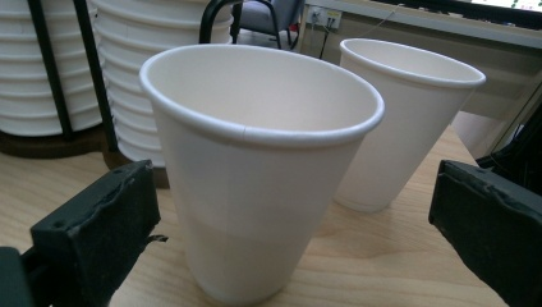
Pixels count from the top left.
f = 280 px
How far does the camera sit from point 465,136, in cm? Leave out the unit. 181.3
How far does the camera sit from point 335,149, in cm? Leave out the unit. 8.0
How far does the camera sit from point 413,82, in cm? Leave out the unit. 14.4
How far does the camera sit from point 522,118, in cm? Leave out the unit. 136.0
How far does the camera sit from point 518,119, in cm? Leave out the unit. 138.1
